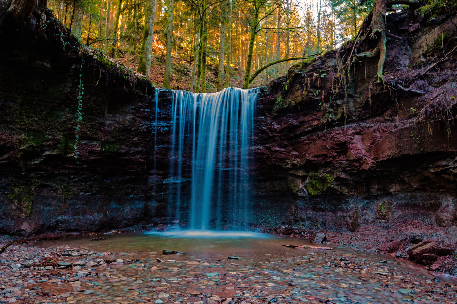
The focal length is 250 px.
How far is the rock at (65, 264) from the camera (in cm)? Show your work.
Endpoints: (56, 263), (72, 264)
True size ≈ 25.1 cm
Size in the image = √((72 − 56)² + (264 − 263)²) = 16 px
Distance from the camera = focal length × true size / size in the image = 250 × 25.1 / 16 = 392.2 cm
